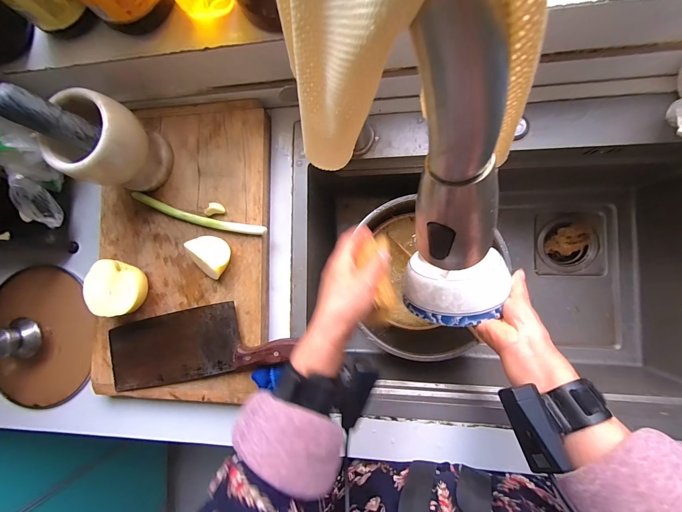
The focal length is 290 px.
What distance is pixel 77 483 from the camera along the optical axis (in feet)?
2.695

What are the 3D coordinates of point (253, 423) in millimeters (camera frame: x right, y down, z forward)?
(-77, 148, 255)

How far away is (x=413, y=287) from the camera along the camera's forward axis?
40.2cm

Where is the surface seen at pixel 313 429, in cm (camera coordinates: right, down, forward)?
(-2.5, 15.1, 25.2)

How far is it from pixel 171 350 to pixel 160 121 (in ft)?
1.211

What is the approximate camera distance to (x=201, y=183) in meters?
0.461

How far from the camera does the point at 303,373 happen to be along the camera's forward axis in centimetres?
27.1

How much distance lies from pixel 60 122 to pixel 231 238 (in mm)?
242

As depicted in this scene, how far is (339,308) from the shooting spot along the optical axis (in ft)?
0.948

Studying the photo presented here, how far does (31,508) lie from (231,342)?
0.847 meters

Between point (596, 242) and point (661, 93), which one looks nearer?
point (661, 93)

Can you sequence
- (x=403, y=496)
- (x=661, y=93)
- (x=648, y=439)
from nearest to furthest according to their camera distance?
(x=648, y=439) → (x=403, y=496) → (x=661, y=93)

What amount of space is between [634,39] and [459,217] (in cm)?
53.9

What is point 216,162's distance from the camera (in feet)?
1.506

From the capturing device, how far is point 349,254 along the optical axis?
1.102 ft

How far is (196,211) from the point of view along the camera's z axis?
46.1 cm

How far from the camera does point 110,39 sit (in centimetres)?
39.6

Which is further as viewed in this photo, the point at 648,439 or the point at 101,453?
the point at 101,453

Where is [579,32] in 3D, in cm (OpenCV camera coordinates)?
(38.5, -36.1, 47.2)

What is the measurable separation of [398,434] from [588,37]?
0.689 metres

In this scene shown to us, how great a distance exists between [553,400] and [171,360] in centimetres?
48.1

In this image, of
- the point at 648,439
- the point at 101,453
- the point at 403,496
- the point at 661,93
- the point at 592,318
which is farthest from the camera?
the point at 101,453
